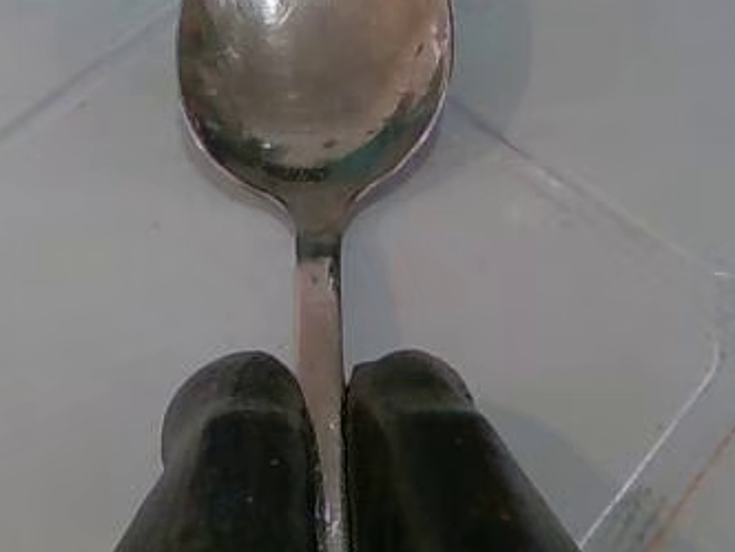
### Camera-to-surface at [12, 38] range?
Around 15.0 centimeters

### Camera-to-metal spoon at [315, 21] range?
Around 12.7 centimeters

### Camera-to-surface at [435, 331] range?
Around 10.9 centimeters

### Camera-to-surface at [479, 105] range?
Around 13.0 centimeters

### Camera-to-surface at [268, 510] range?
Around 6.8 centimeters

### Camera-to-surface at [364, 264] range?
Around 11.5 centimeters

